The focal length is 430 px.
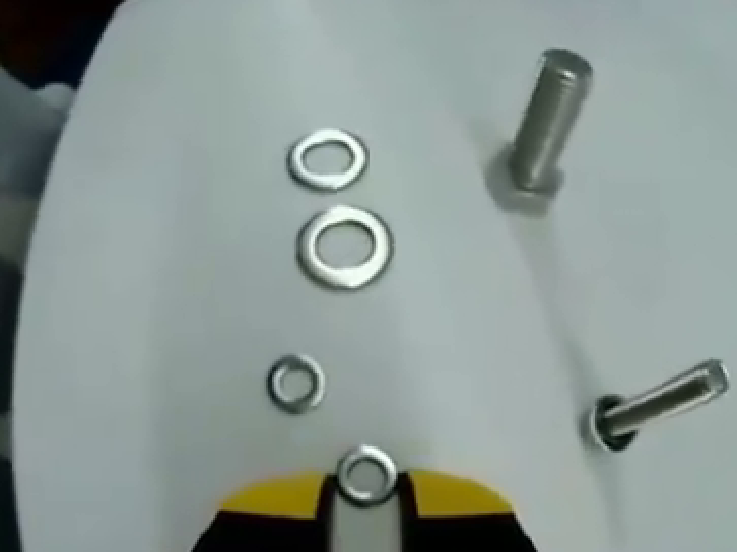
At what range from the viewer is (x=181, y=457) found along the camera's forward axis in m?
0.125

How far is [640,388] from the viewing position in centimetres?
13.4

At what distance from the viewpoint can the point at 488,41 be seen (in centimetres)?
23.9

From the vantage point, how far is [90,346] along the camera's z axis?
143 millimetres

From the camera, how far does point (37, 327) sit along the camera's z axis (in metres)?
0.147

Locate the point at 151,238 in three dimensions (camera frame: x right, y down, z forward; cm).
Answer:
(-9.2, -1.6, 16.7)

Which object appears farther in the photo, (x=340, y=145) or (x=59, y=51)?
(x=59, y=51)

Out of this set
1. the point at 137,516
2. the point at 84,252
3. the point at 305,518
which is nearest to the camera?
the point at 305,518

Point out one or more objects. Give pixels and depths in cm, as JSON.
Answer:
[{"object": "small washer", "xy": [366, 477], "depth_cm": 12.3}]

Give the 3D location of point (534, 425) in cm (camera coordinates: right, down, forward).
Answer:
(5.6, 4.9, 13.0)

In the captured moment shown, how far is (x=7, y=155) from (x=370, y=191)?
22.0 centimetres

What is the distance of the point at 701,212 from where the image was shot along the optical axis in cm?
17.4

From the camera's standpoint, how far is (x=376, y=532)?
11.4cm

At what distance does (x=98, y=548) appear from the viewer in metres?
0.106

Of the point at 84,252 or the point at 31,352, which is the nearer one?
the point at 31,352

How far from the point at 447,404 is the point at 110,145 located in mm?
212

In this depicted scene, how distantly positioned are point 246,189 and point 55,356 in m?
0.110

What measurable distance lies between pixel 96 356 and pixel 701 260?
26.7cm
